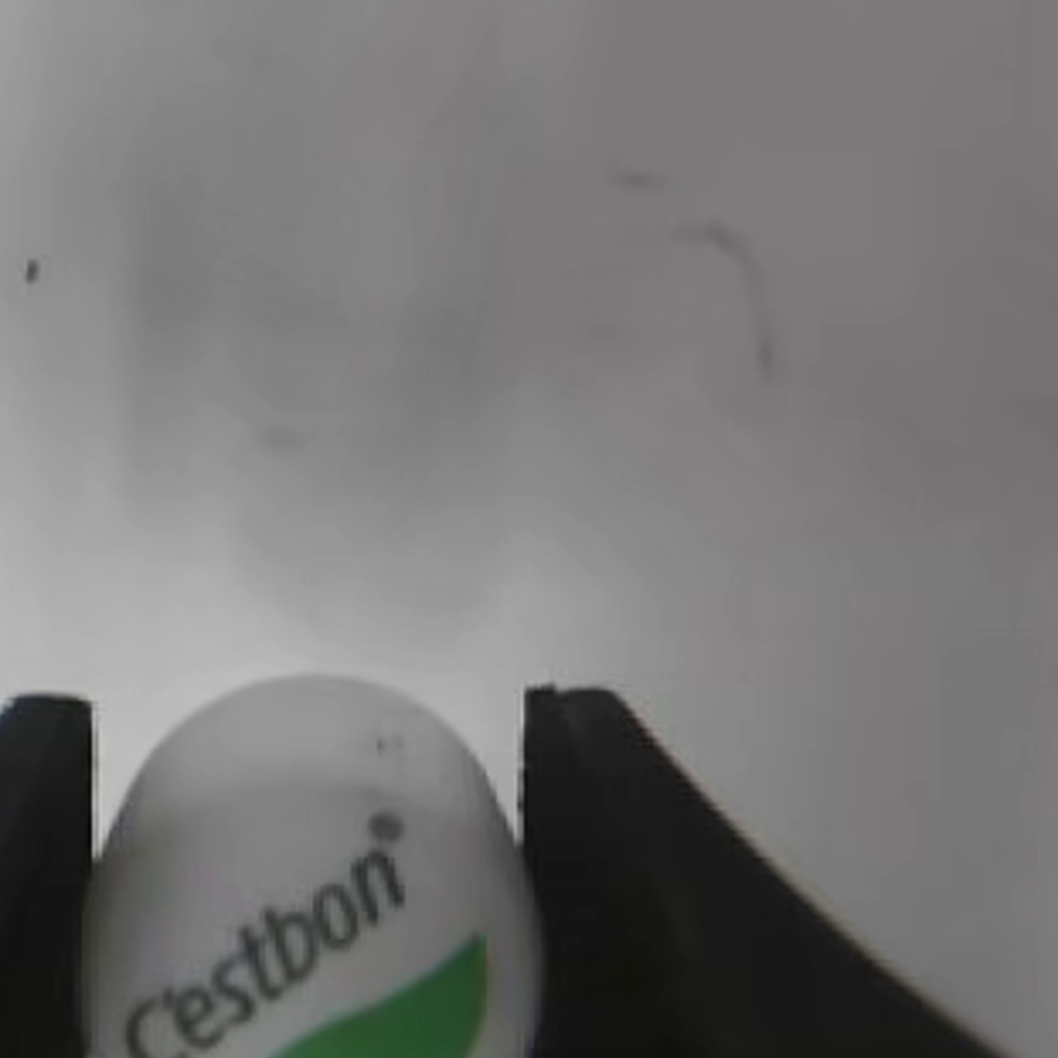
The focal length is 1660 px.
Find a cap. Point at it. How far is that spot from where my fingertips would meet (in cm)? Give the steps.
Where the fingertips would meet: pixel (314, 819), depth ~ 12.1 cm
Cap: pixel (307, 984), depth ~ 10.4 cm
Ahead = object depth - fingertip depth = 10.4 - 12.1 = -1.7 cm
Right of the fingertips ~ 0.0 cm
Down from the fingertips ~ 0.7 cm
Total distance = sqrt(ahead**2 + right**2 + down**2) = sqrt((-1.7)**2 + 0.0**2 + 0.7**2) = 1.8 cm
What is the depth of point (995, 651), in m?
0.144
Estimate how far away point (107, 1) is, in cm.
13.0
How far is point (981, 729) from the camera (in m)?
0.147
